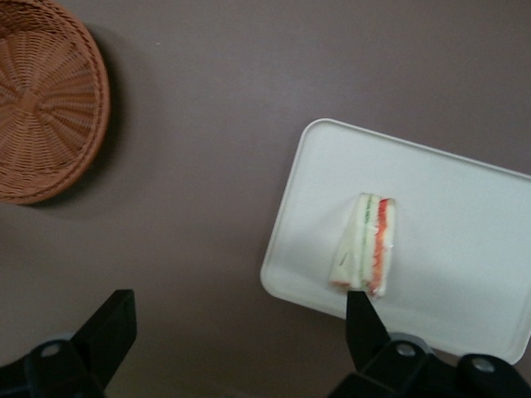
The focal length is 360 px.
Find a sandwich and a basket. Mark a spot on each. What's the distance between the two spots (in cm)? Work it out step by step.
Sandwich: pixel (366, 244), depth: about 45.5 cm
Basket: pixel (31, 95), depth: about 53.5 cm
Gap across the image: about 52.1 cm
Depth gap = 53.5 - 45.5 = 8.0 cm
Distance = sqrt(gap across the image^2 + depth gap^2) = sqrt(52.1^2 + 8.0^2) = 52.7 cm
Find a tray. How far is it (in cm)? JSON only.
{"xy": [473, 230], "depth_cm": 49.5}
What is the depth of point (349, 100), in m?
0.51
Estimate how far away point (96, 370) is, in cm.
11.6
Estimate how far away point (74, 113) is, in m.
0.53
